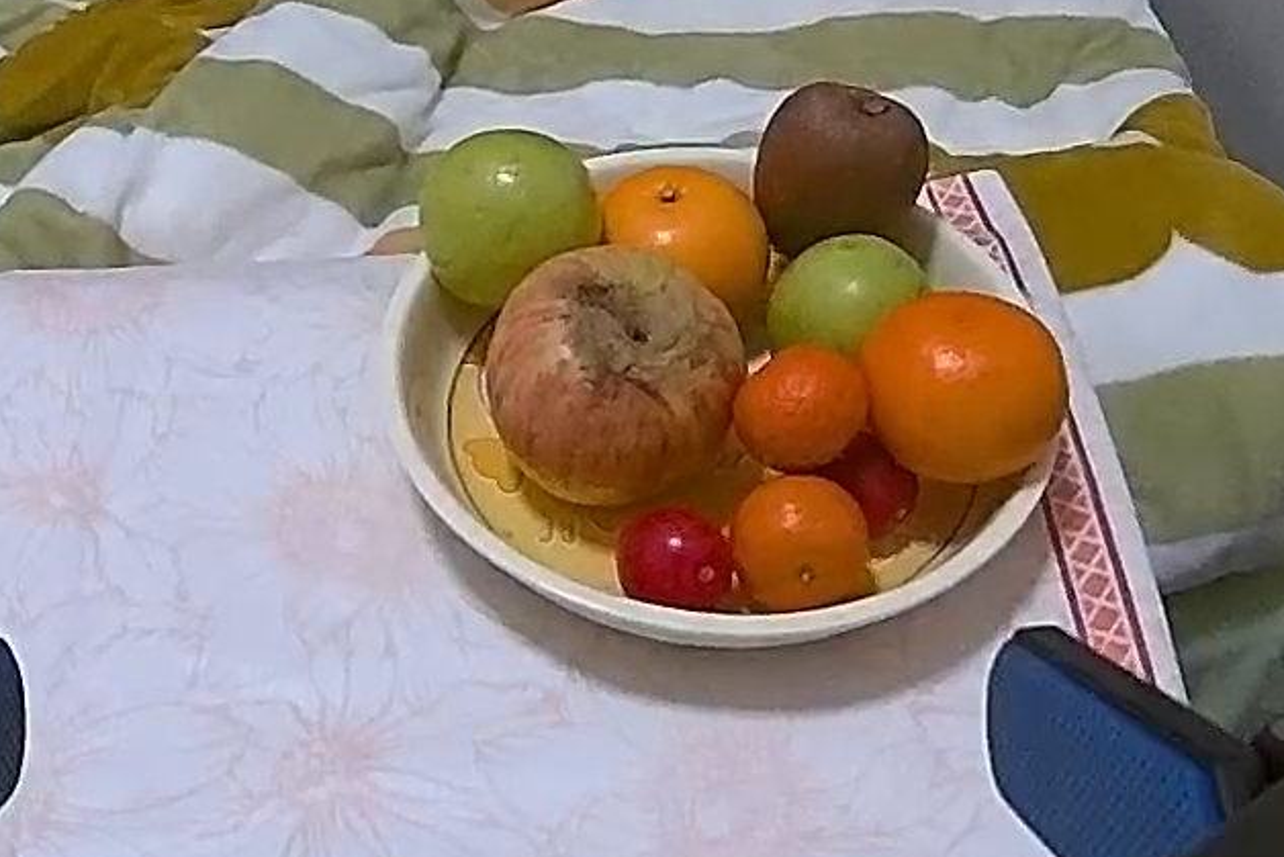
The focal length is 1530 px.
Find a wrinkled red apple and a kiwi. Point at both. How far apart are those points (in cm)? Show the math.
Wrinkled red apple: at (614, 365), depth ≈ 39.7 cm
Kiwi: at (841, 162), depth ≈ 46.0 cm
Offset across the image ≈ 9.5 cm
Depth offset = 46.0 - 39.7 = 6.3 cm
Total distance = √(offset across the image² + depth offset²) = √(9.5² + 6.3²) = 11.4 cm
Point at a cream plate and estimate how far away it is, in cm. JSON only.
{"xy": [921, 569], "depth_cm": 41.0}
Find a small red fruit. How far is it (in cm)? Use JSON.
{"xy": [671, 551], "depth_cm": 39.1}
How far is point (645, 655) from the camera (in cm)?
40.4
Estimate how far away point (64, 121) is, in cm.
91.7
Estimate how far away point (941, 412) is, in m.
0.392
